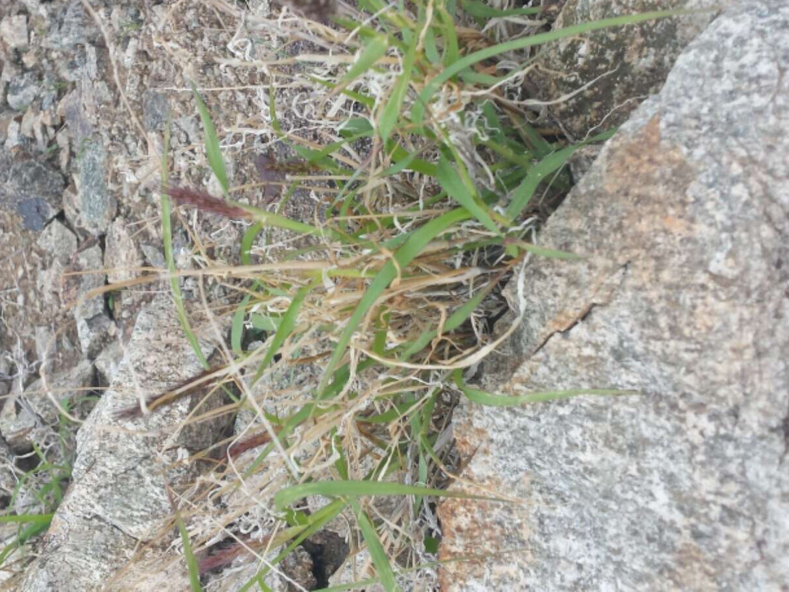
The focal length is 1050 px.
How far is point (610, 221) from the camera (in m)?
0.618
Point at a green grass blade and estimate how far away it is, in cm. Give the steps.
Position in the image: (528, 42)
Edges: (418, 96), (680, 10)
Apparent span = sqrt((680 - 418)^2 + (96 - 10)^2) = 276 px
True span ≈ 16.7 cm
Distance from the camera = focal length * true span / apparent span = 1050 * 16.7 / 276 = 63.5 cm
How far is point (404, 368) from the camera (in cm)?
70.4
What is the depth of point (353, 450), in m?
0.728
